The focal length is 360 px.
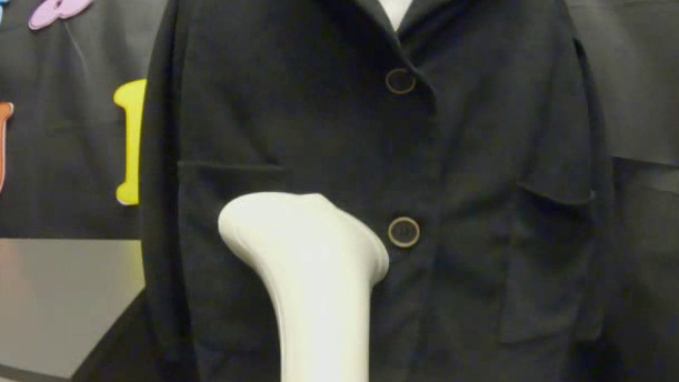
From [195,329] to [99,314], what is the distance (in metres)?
0.08

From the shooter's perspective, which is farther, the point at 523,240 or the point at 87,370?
the point at 523,240

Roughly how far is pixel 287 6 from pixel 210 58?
0.08 meters

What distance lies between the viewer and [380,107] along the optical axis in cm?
26.0

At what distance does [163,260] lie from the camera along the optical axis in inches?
10.55

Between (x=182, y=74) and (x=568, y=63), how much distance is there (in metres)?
0.34

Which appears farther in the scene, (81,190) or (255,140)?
(81,190)

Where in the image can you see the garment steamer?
[317, 342]

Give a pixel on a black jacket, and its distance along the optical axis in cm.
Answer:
[377, 186], 26.1 cm

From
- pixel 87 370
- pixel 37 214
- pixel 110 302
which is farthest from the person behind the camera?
pixel 37 214

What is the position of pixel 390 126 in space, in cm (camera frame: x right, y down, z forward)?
(3.7, -5.6, 26.1)

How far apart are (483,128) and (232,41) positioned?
208 millimetres

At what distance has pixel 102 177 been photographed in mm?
637

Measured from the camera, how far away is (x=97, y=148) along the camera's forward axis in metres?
0.63

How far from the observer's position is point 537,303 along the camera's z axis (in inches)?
10.21

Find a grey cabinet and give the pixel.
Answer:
(0, 320)

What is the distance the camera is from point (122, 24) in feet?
1.99

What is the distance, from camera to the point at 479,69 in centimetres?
26.6

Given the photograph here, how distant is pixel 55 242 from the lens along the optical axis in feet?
1.22

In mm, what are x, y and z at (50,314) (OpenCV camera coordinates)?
(-234, 98, 199)
